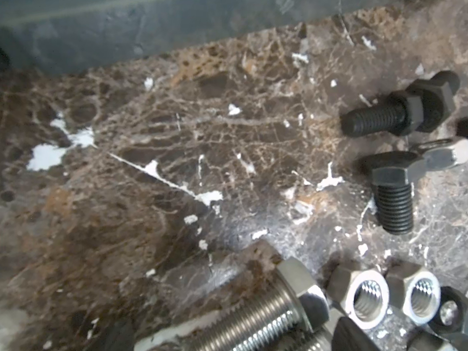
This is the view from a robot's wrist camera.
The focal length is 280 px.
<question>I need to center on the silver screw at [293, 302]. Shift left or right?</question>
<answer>right</answer>
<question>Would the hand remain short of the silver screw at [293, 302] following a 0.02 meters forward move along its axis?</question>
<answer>no</answer>
